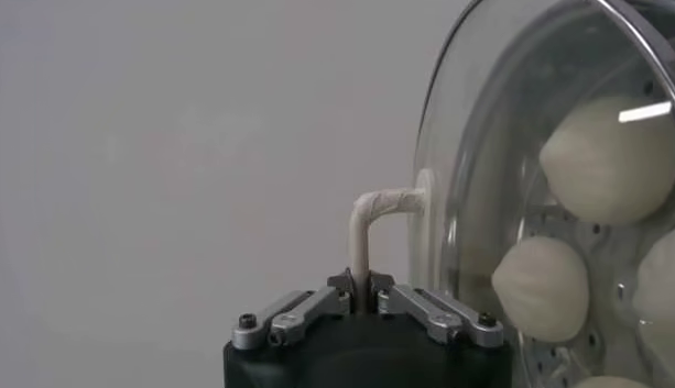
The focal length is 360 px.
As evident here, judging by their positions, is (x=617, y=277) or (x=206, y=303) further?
(x=206, y=303)

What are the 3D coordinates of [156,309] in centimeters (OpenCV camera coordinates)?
(-25.6, 16.4, 50.8)

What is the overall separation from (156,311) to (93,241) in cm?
13.3

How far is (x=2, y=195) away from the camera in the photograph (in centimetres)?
49.3

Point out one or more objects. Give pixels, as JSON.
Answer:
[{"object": "handle", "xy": [360, 235]}]

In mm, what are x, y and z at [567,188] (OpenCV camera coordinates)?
(160, -4, 252)

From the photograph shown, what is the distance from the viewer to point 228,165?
0.53 m

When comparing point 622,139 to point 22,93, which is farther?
point 22,93

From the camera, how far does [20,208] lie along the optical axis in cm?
49.5

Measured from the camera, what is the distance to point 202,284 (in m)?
0.52

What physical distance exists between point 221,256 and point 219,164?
13.4cm

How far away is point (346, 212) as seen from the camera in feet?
1.78

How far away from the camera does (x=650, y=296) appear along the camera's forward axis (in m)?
0.16

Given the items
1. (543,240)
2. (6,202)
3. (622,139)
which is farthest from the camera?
(6,202)

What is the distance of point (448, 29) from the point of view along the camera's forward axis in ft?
1.88

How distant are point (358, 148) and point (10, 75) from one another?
50.0cm

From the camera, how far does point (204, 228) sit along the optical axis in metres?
0.52

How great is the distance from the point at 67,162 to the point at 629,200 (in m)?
0.62
